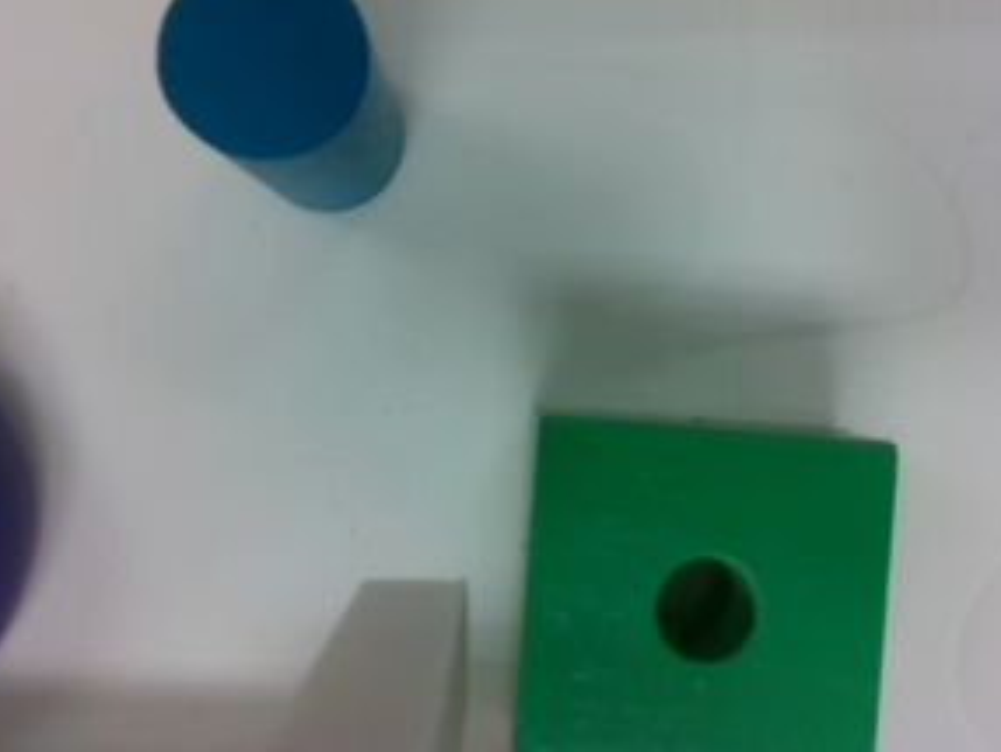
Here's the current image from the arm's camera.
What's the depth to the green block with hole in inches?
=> 8.0 inches.
